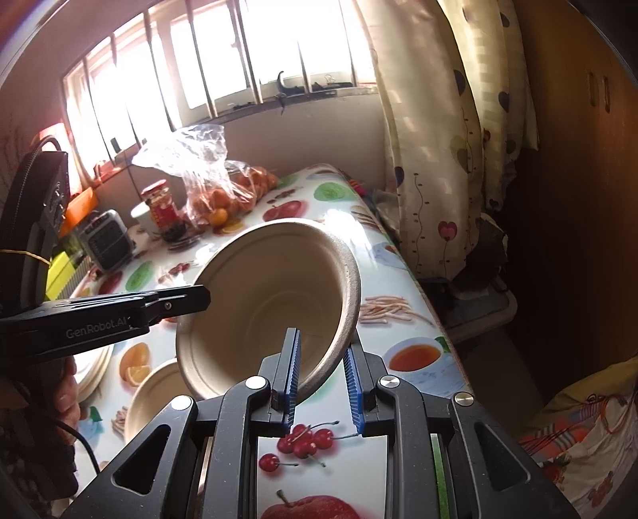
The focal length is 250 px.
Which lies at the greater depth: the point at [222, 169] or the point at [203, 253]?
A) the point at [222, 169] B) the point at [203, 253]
A
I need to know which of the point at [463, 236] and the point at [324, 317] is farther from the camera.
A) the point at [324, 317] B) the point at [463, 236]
B
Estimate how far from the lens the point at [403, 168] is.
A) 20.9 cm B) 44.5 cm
B
